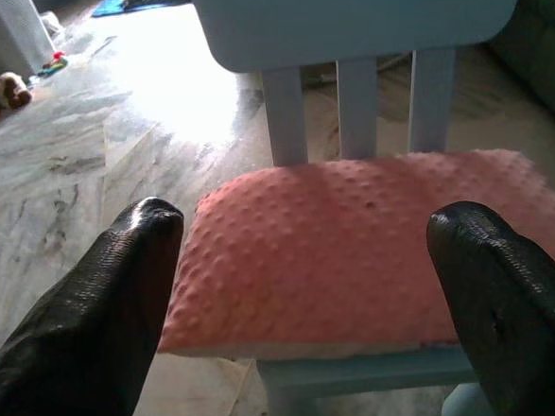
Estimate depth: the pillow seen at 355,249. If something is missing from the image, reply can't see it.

14.4 in

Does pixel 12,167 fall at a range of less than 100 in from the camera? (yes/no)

yes

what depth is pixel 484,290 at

2.9 in

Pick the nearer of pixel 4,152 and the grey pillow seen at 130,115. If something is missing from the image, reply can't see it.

can't see it

